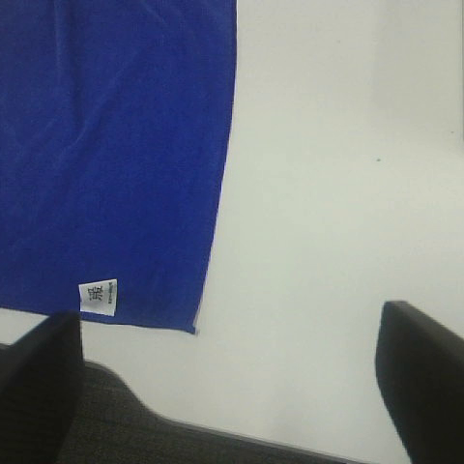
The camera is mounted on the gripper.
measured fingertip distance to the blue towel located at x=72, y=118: 379 mm
